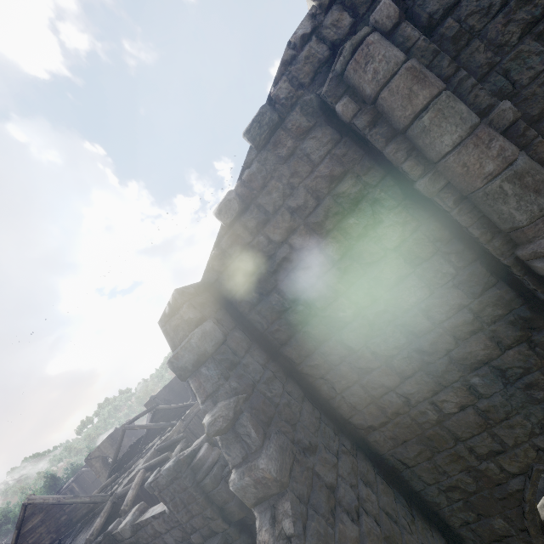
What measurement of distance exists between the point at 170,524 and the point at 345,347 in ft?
25.2

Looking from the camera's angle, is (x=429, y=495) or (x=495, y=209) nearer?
(x=495, y=209)

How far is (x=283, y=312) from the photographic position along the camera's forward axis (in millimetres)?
5320

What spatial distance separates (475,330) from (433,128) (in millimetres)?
3162

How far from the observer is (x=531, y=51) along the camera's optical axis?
11.6 feet

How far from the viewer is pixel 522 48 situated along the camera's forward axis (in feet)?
11.7

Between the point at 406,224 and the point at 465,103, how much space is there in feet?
5.63

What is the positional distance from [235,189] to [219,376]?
3303mm

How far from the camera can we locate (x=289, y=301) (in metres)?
5.24

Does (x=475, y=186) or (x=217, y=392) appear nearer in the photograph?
(x=475, y=186)

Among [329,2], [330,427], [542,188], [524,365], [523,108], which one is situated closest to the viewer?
[542,188]

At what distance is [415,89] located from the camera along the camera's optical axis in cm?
349

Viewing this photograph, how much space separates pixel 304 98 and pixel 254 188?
1652 millimetres

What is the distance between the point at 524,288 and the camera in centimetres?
409

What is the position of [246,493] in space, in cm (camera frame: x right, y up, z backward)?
(-36, -308, -379)

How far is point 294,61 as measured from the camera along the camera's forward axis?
14.4ft

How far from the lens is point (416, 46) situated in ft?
12.0

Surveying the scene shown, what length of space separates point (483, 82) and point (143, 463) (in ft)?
82.2

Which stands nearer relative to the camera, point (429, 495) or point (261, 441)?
point (261, 441)

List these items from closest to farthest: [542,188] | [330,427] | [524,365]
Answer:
[542,188] < [524,365] < [330,427]

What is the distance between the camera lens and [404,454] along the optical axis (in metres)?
5.19

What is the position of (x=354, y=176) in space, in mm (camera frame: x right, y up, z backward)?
(1346, 1570, -4465)

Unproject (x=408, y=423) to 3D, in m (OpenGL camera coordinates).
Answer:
(2.53, -2.81, -5.04)
